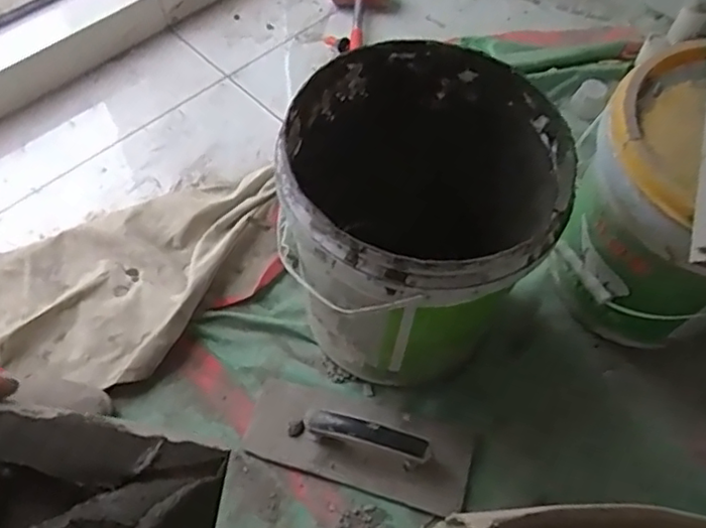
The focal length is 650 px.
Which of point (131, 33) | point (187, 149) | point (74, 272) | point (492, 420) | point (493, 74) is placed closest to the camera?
point (493, 74)

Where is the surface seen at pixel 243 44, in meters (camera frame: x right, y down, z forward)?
(-0.229, -0.459, 1.365)

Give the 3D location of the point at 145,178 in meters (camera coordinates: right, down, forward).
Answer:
(-0.357, -0.147, 1.125)

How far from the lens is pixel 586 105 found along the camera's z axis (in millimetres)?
1270

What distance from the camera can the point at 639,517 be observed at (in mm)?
657

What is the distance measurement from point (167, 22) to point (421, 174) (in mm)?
712

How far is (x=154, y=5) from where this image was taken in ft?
4.23

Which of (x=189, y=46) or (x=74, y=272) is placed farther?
(x=189, y=46)

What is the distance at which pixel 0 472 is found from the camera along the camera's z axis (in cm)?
36.2

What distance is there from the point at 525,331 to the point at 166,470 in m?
0.70

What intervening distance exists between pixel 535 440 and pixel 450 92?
0.48 metres

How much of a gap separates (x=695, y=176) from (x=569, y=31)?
853mm

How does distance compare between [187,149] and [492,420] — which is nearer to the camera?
[492,420]

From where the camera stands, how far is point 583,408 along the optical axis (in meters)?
0.88

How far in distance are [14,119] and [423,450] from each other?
95.7 centimetres

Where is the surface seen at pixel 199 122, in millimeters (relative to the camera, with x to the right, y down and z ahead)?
(-282, -260, 1198)

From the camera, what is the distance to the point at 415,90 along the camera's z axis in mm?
840

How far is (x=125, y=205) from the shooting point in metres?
1.09

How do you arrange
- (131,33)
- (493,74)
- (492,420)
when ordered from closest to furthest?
(493,74) → (492,420) → (131,33)

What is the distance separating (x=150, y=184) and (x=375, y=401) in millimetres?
541

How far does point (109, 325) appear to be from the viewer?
952 millimetres

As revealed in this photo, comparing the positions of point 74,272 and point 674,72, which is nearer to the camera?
point 674,72

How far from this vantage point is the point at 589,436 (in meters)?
0.86
